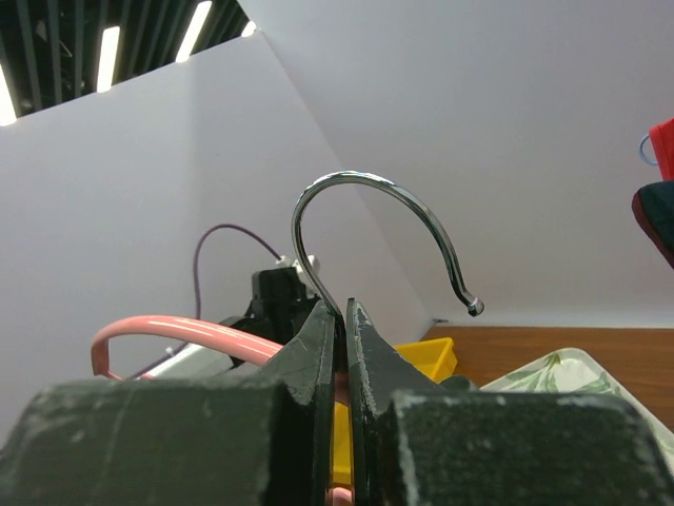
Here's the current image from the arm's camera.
Give the depth of the spot at column 592, row 319 relative to the camera. Tell me briefly.
=> It's roughly 86.1 centimetres from the lens.
Give the depth of the spot at column 562, row 118 relative to the camera. Tell me briefly.
=> It's roughly 68.6 centimetres from the lens.
Give the depth of the spot at column 185, row 207 relative to the camera. Tell me briefly.
=> It's roughly 89.3 centimetres from the lens.
Give the depth of the spot at column 450, row 62 relative to the camera. Tell me briefly.
=> It's roughly 76.3 centimetres from the lens.
Give the depth of the spot at column 382, row 383 relative to the camera. Tell me briefly.
=> It's roughly 7.6 centimetres from the lens.
Give the depth of the spot at column 274, row 188 relative to the camera. Tell me briefly.
=> It's roughly 101.4 centimetres from the lens.
Estimate the distance between the camera and the spot at column 372, row 264. Tell me briefly.
=> Estimated at 114.9 centimetres.
